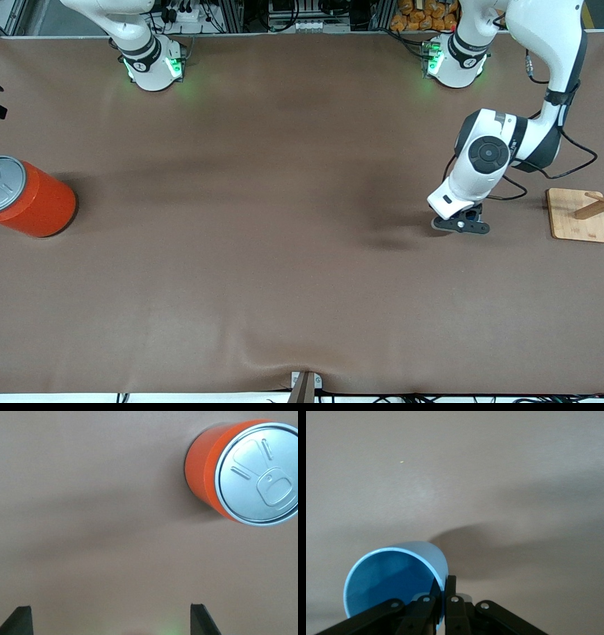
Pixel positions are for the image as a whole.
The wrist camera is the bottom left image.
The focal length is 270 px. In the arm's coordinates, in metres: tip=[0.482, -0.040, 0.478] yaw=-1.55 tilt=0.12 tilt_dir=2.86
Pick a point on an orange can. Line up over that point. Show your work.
Orange can: pixel (252, 471)
Spot straight below the gripper: (130, 489)
Gap right in the image: about 0.195 m
Gap up in the image: about 0.056 m
Image right, in the arm's axes = (cos(yaw), sin(yaw)) = (cos(-1.55), sin(-1.55)) = (0.021, -1.000)
Image up, in the arm's axes = (-sin(yaw), cos(yaw)) = (1.000, 0.021)
Move = gap right * image right + gap up * image up = 0.195 * (0.021, -1.000) + 0.056 * (1.000, 0.021) = (0.060, -0.194) m
Target = tip + move = (0.482, -0.040) + (0.060, -0.194) = (0.542, -0.234) m
Distance to move = sqrt(0.060^2 + (-0.194)^2) = 0.203 m
Lined up before the move (within 0.02 m)? 0.203 >= 0.02, so no
